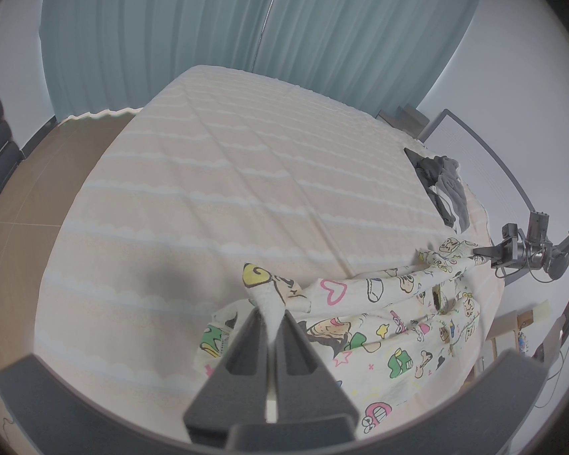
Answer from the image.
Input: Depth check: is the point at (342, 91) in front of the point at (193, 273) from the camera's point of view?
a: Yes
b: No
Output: b
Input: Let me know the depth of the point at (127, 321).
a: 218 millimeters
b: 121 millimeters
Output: b
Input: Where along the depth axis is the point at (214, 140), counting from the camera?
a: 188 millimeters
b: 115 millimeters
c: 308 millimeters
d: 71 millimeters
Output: c
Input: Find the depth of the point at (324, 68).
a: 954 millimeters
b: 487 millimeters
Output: a
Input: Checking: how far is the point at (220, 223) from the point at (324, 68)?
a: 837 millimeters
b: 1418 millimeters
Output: b
